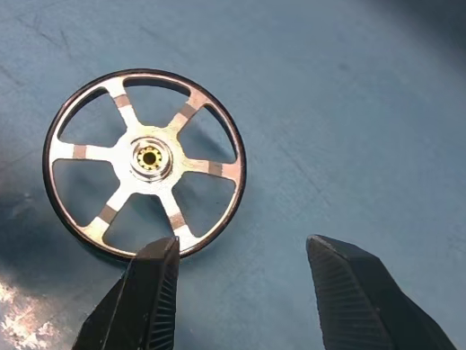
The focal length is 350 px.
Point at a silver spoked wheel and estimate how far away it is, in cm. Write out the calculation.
Pixel: (148, 159)
Opposite edges: (43, 169), (245, 157)
Size in the image = sqrt((245 - 43)^2 + (169 - 157)^2) = 202 px
Actual size ≈ 8.5 cm
Depth = focal length * actual size / size in the image = 350 * 8.5 / 202 = 14.7 cm
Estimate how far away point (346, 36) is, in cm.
27.0
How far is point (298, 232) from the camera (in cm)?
18.0
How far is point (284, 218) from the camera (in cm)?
18.2
